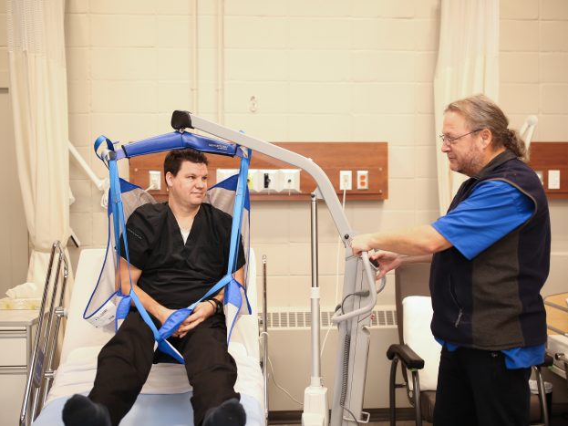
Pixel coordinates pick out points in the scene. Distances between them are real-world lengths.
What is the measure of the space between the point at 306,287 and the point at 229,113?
1.09 meters

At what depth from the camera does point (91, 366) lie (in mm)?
2347

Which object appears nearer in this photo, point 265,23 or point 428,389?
point 428,389

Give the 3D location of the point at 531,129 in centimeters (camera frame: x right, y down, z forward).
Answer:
(120, -40, 299)

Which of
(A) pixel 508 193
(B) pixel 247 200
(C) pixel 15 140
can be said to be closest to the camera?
(A) pixel 508 193

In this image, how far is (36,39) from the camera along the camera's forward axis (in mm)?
3090

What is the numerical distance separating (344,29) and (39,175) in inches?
72.9

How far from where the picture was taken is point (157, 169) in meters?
3.37

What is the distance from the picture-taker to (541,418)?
2.51m

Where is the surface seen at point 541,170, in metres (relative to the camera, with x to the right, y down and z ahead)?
(1.47, -0.25, 3.55)

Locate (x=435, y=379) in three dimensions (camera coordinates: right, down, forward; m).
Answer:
(0.66, 0.73, 2.69)

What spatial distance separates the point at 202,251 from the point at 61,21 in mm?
1575

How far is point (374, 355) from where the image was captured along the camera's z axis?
11.2 ft

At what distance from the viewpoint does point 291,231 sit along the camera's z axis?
354 centimetres

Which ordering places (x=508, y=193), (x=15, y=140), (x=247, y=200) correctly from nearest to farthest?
1. (x=508, y=193)
2. (x=247, y=200)
3. (x=15, y=140)

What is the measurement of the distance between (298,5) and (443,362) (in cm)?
224

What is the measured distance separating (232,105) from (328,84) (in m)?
0.56

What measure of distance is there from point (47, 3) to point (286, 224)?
5.64ft

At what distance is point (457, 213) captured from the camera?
186cm

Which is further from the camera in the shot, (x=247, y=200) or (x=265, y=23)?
(x=265, y=23)

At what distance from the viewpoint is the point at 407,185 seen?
3.59 m

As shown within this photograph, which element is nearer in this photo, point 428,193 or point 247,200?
point 247,200

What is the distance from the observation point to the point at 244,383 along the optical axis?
2271mm
